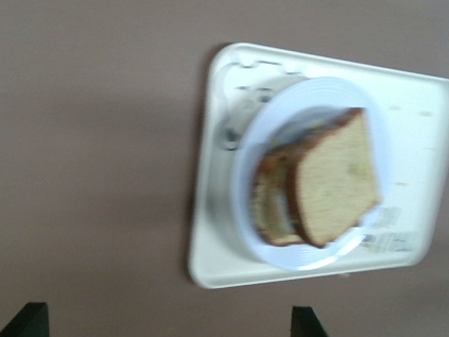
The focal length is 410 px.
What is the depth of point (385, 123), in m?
0.53
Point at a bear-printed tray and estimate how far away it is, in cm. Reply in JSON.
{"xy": [421, 166], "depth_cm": 57.9}
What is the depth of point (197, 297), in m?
0.47
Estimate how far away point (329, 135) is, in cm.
40.9
